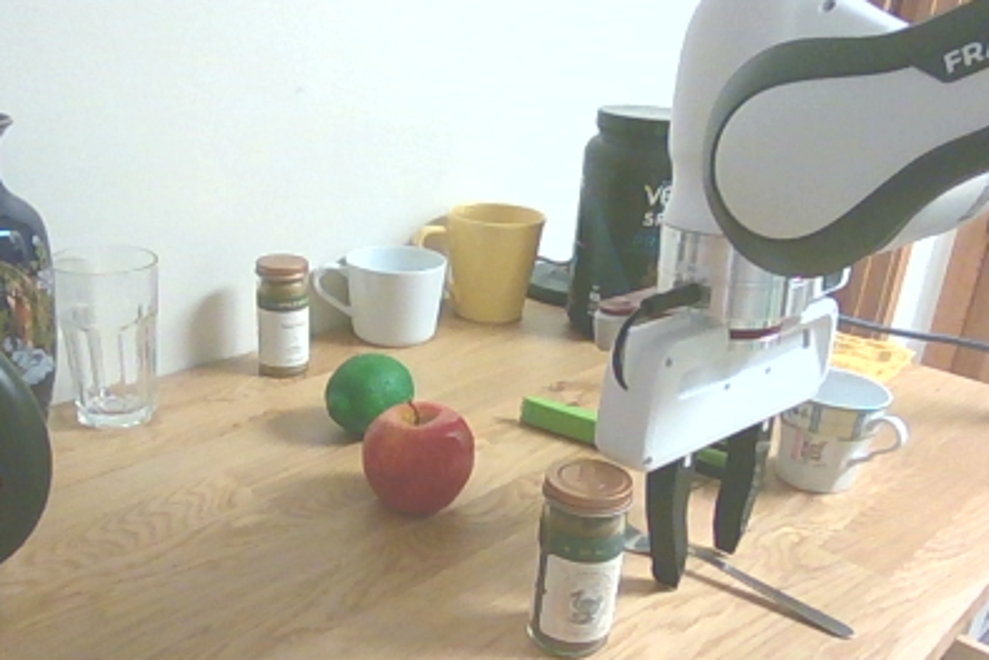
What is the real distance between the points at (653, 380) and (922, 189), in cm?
17.3
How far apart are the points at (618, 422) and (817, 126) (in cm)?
19.7
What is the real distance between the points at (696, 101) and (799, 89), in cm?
12.9
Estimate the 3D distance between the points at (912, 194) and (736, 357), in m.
0.20
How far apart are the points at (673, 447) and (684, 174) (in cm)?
15.3
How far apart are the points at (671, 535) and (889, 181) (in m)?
0.28
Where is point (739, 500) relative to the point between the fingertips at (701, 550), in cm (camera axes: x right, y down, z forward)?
2.7, -3.2, 0.7
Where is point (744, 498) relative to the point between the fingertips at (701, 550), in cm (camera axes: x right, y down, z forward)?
2.9, -3.4, 0.4
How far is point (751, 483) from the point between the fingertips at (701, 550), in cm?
5.5
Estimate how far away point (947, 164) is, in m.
0.38
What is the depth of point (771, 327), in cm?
56.5
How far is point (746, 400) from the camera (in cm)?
59.5
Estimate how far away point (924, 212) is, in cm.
41.6
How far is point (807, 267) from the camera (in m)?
0.43
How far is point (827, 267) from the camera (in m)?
0.42
